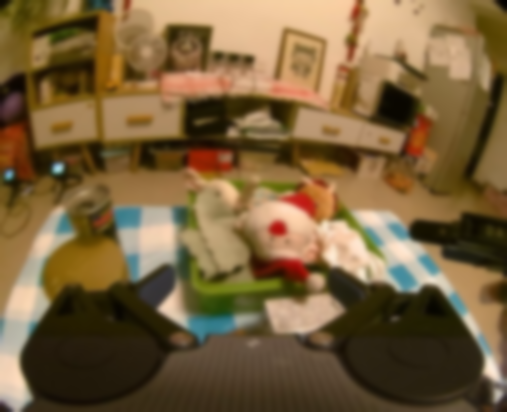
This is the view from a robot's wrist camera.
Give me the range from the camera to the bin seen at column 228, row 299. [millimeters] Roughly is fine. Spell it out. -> two hundred thirty-six millimetres
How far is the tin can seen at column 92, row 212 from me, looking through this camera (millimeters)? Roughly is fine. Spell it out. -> one hundred seventy-nine millimetres
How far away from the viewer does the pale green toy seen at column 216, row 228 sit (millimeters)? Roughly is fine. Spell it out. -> two hundred seventy-eight millimetres
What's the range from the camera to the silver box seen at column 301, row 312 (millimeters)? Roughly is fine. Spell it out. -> two hundred six millimetres
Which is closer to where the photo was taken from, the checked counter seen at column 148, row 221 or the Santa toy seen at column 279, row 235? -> the Santa toy
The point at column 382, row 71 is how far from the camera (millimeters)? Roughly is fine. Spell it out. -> one thousand forty-five millimetres
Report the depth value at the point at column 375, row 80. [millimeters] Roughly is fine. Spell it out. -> one thousand eighty-four millimetres
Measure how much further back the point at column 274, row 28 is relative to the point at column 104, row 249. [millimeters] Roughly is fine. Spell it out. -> eight hundred thirty-four millimetres
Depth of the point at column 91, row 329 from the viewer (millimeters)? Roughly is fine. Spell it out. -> fifty-four millimetres
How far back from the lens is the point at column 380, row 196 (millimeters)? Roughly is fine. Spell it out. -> one thousand two hundred ninety-seven millimetres
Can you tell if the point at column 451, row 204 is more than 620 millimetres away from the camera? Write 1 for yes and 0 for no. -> 1
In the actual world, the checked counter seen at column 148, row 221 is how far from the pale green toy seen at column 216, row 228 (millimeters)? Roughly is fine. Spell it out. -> one hundred fifty millimetres
